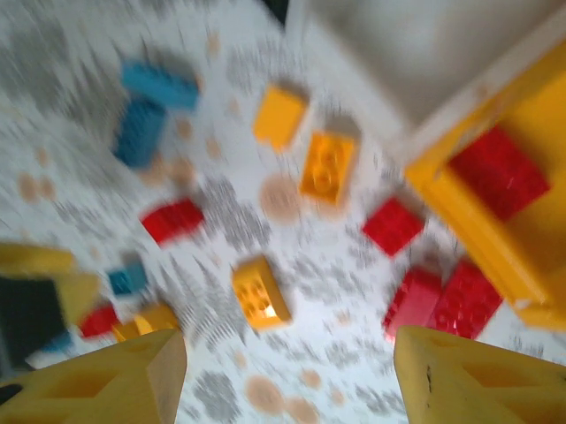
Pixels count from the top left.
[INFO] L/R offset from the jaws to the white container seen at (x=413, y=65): 9 cm right
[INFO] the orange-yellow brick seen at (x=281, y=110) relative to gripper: 0 cm left, 3 cm up, 20 cm forward
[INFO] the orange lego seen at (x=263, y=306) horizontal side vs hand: Left
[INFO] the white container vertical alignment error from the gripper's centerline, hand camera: 6 cm up
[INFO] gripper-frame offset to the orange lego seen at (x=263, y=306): 2 cm left, 12 cm down, 16 cm forward
